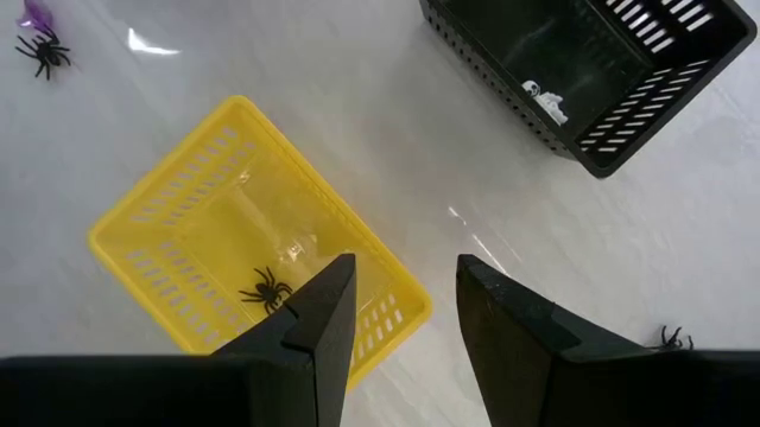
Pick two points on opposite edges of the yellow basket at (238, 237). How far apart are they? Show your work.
Real size ~ 11.4 cm
Edges: (178, 346), (340, 197)
Apparent size = sqrt((340 - 178)**2 + (346 - 197)**2) = 220 px
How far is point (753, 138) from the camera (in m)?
0.251
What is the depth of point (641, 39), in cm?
24.0
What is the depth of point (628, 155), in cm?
19.9
